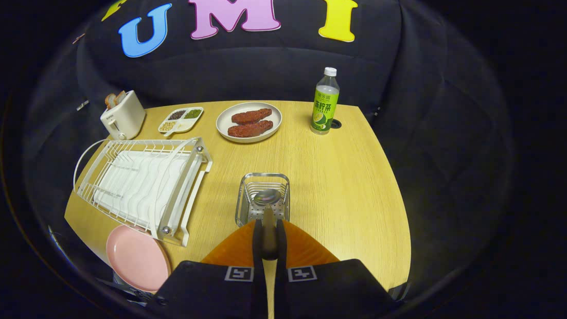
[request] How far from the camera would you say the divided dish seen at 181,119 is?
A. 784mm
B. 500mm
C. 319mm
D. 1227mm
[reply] B
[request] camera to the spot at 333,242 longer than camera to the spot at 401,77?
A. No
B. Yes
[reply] A
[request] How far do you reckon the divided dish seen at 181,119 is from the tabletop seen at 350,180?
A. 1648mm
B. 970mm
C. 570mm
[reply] C
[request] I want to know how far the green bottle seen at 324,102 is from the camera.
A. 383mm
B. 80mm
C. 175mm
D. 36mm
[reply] A
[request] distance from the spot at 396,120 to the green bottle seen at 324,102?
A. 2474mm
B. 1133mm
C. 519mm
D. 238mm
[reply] C
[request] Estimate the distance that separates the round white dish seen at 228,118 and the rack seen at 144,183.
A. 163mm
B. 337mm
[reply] B
